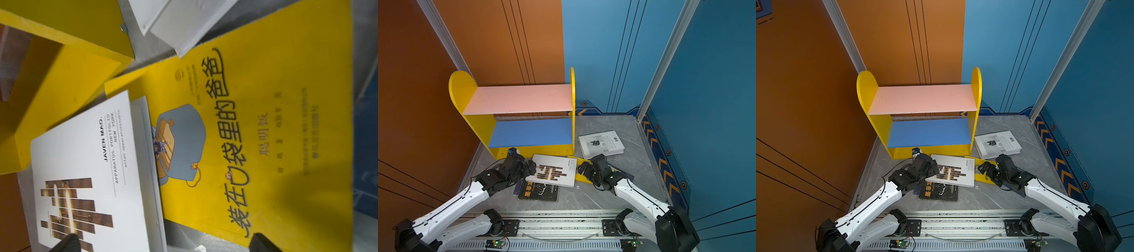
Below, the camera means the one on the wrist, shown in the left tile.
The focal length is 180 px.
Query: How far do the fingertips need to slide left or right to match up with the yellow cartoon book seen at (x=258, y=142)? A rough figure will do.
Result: Right by 63 mm.
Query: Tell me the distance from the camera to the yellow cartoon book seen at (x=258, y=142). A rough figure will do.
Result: Approximately 115 mm.
